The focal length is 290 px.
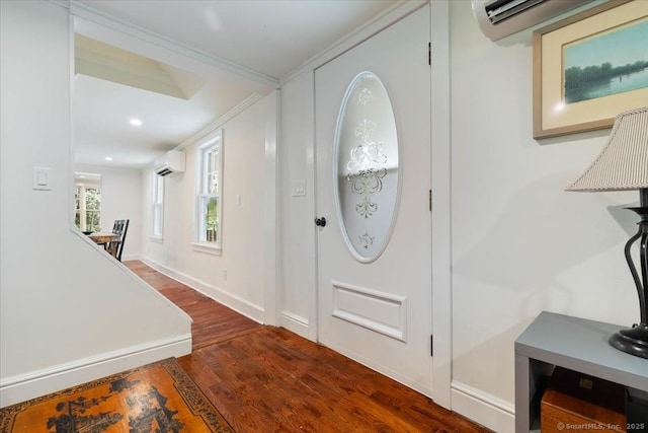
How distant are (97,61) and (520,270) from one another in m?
3.63

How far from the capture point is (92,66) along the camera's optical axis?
2.61m

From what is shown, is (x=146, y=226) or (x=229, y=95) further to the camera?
(x=146, y=226)

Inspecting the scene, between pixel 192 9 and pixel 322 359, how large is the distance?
2.41 metres

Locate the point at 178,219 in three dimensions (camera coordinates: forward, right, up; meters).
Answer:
(4.85, -2.42, -0.05)

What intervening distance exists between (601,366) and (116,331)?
2387mm

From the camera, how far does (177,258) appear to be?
4820mm

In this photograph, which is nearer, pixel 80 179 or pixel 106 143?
pixel 106 143

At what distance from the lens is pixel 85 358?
177 cm

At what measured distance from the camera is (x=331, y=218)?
86.0 inches

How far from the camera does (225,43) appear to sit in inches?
82.5

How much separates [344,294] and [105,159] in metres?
6.39

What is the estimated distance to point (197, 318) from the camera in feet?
9.73

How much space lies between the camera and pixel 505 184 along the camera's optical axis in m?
1.33

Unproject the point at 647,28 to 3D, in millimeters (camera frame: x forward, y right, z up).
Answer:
(1004, 1117, 647)

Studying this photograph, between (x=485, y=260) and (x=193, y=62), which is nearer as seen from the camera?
(x=485, y=260)

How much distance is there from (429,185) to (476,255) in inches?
17.1

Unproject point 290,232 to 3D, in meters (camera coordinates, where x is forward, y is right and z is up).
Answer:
(2.62, -0.30, -0.15)

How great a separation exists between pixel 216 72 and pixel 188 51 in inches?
9.3

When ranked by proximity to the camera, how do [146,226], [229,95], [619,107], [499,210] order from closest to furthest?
[619,107], [499,210], [229,95], [146,226]

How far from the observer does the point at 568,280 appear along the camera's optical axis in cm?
116

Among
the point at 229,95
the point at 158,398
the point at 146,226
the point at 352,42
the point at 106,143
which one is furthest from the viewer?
the point at 146,226

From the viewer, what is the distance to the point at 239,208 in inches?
129
